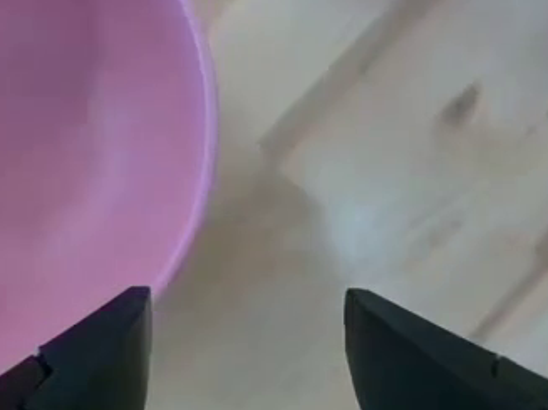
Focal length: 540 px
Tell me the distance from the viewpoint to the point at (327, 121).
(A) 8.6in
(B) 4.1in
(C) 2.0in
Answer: (A)
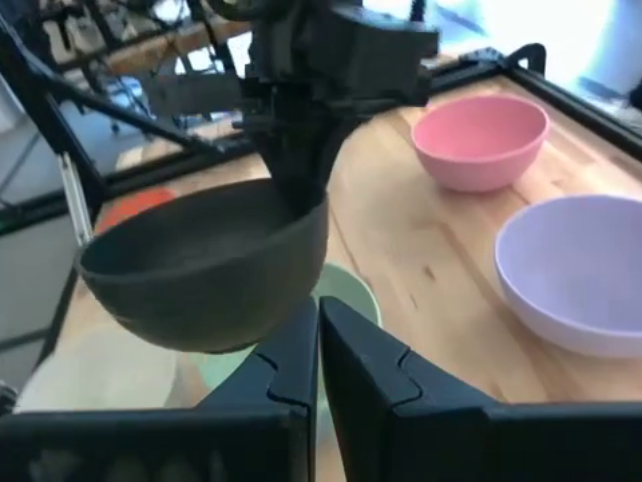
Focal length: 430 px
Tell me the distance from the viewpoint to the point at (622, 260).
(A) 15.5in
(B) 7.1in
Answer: (A)
